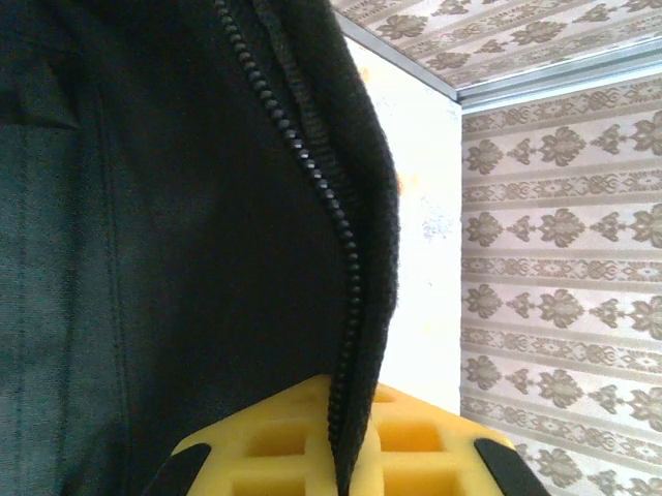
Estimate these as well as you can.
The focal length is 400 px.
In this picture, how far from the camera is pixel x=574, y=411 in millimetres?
681

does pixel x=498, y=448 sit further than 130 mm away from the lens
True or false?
false

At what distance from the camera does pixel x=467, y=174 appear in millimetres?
804

